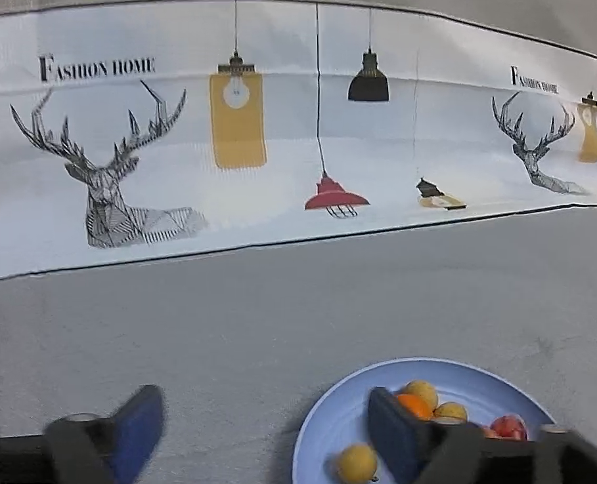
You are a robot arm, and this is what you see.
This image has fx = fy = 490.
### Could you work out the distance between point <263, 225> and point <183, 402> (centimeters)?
about 23.7 cm

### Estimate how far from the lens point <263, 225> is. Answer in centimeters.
about 51.3 cm

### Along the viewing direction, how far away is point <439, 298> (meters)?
about 0.443 m

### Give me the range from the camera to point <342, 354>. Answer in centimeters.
about 37.3 cm

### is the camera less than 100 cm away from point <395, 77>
yep

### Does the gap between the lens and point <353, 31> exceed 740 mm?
nope

